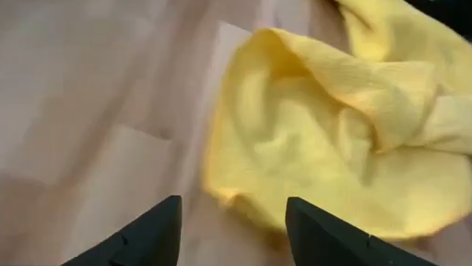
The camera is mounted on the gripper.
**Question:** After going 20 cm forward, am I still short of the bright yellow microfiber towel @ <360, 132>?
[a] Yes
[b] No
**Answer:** [b]

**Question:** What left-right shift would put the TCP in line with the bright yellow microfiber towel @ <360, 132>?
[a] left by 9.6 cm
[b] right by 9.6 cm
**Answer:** [b]

